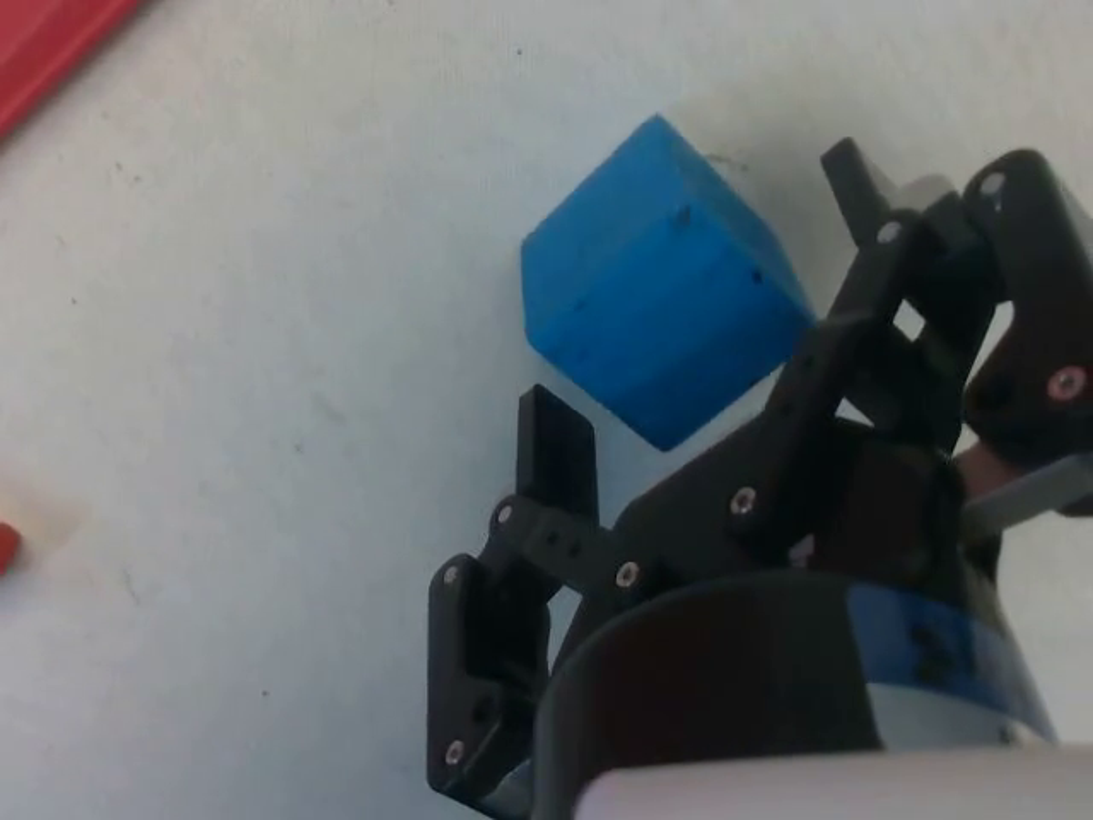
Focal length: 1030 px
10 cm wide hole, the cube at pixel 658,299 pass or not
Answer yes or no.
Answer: Yes.
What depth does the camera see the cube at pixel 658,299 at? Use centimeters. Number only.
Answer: 23.1
